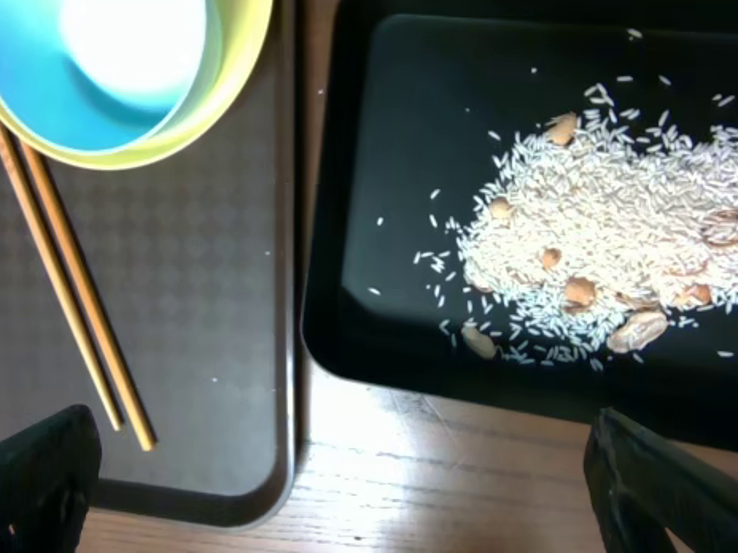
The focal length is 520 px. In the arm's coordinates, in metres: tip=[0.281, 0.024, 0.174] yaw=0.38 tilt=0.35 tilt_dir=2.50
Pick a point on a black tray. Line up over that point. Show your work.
Black tray: at (441, 43)
Spot straight below the gripper: (401, 286)
Gap right in the picture ≈ 0.017 m
Gap up in the picture ≈ 0.120 m
Picture right, in the arm's axes = (cos(yaw), sin(yaw)) = (cos(0.38), sin(0.38)) = (0.929, 0.371)
Picture up, in the arm's axes = (-sin(yaw), cos(yaw)) = (-0.371, 0.929)
Move = gap right × picture right + gap up × picture up = 0.017 × (0.929, 0.371) + 0.120 × (-0.371, 0.929) = (-0.029, 0.118) m
Target = tip + move = (0.281, 0.024) + (-0.029, 0.118) = (0.252, 0.142) m
Distance to move = √((-0.029)² + 0.118²) = 0.122 m
Lined up before the move (within 0.02 m)? 0.122 ≥ 0.02, so no
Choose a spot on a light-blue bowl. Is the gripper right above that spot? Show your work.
Light-blue bowl: at (91, 113)
Spot straight below the gripper: (401, 286)
Gap right in the picture ≈ -0.170 m
Gap up in the picture ≈ 0.090 m
Picture right, in the arm's axes = (cos(yaw), sin(yaw)) = (cos(0.38), sin(0.38)) = (0.929, 0.371)
Picture up, in the arm's axes = (-sin(yaw), cos(yaw)) = (-0.371, 0.929)
Move = gap right × picture right + gap up × picture up = -0.170 × (0.929, 0.371) + 0.090 × (-0.371, 0.929) = (-0.191, 0.021) m
Target = tip + move = (0.281, 0.024) + (-0.191, 0.021) = (0.090, 0.045) m
Distance to move = √((-0.191)² + 0.021²) = 0.192 m
Lined up (within 0.02 m)? 0.192 ≥ 0.02, so no
